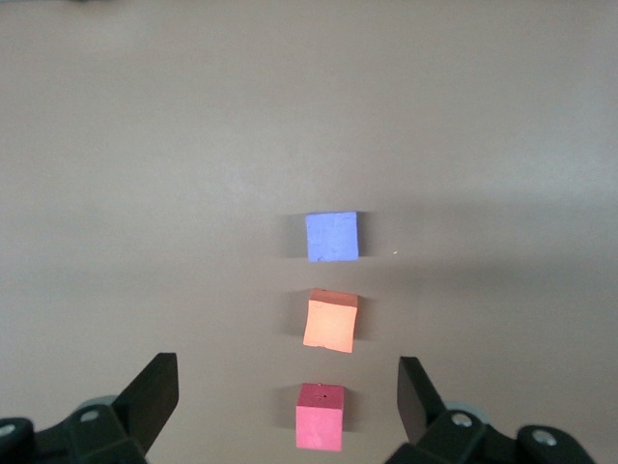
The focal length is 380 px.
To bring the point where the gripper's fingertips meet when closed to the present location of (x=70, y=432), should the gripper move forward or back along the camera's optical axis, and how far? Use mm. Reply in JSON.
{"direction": "back", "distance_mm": 64}

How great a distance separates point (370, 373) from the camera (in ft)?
1.732

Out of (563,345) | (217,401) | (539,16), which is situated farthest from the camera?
(217,401)

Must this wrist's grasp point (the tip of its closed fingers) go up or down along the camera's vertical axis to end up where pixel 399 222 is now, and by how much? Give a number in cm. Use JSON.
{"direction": "up", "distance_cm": 8.0}

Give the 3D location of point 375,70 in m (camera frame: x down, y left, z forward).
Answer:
(-0.215, -0.082, 0.483)

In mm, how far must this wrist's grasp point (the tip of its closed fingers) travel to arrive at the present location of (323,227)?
300

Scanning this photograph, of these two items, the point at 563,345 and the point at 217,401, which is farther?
the point at 217,401

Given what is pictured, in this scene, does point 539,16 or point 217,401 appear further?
point 217,401

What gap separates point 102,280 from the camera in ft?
1.826

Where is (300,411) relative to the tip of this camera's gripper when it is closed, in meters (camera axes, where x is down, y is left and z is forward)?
(0.165, 0.004, 0.321)

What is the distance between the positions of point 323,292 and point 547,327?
0.989 feet

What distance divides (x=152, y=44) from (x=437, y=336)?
1.842 feet

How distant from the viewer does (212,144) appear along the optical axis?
1.695 feet

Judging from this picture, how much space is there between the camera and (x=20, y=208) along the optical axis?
1.828 ft

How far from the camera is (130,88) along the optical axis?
0.521 meters

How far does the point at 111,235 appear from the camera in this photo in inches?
21.55

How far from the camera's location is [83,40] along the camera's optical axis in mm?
520

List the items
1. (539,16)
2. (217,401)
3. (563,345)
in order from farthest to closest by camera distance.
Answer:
(217,401) → (563,345) → (539,16)

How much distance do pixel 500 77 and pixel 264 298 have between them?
42.5cm

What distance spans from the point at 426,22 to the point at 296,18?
0.166 m

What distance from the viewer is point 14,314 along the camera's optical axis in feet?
1.895

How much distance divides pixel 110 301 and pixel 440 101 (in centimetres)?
54.6

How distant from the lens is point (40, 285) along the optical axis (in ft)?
1.863

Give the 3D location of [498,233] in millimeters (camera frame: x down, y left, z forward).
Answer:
(-4, -245, 488)

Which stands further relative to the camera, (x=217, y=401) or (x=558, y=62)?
(x=217, y=401)

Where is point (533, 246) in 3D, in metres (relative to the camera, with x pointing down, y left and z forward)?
(0.013, -0.289, 0.485)

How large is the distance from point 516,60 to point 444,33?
0.095m
